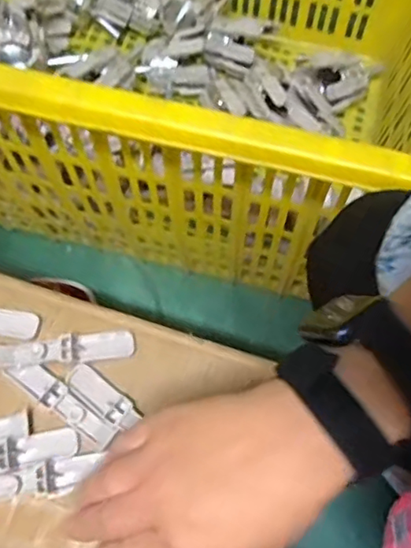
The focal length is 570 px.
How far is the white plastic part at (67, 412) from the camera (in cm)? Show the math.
Edges: (9, 369), (107, 447)
True span ≈ 8.8 cm
Span in pixels = √((107 - 9)² + (447 - 369)²) = 125 px
Distance from the camera = focal length × true span / span in pixels = 570 × 8.8 / 125 = 40.1 cm
